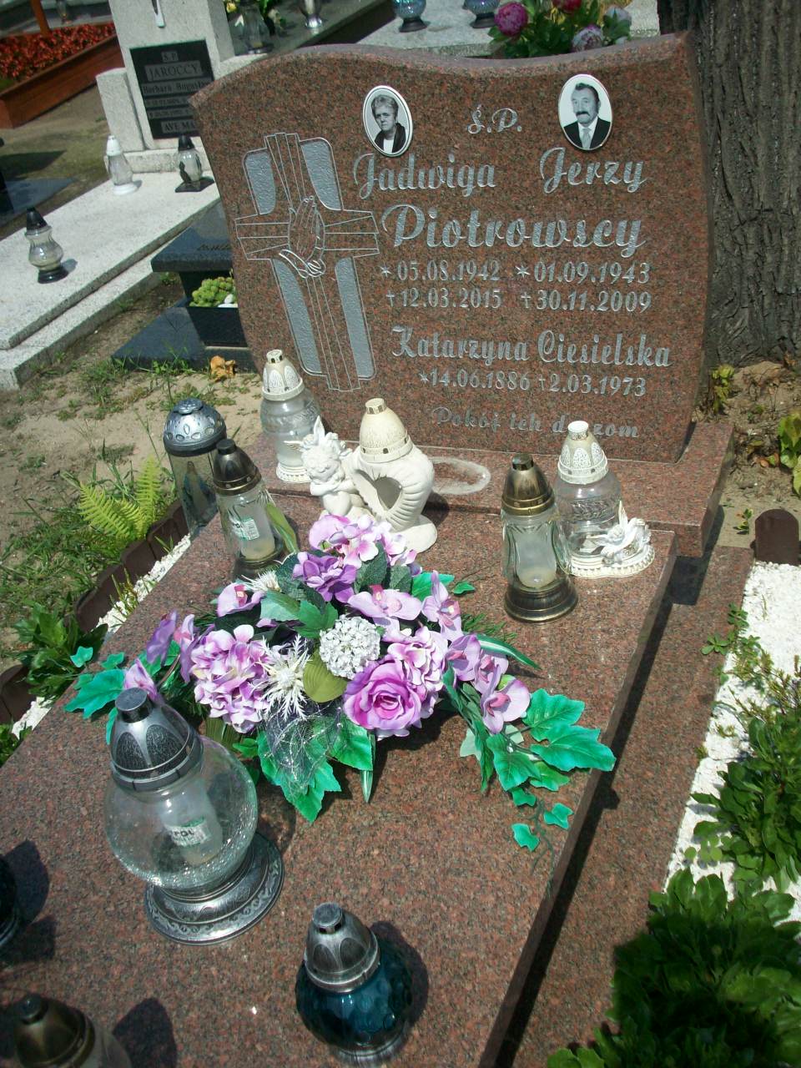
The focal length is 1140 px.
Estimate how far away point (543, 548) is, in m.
1.798
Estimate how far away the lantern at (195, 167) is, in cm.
493.1
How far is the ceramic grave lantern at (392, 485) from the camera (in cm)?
193.8
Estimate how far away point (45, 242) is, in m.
3.764
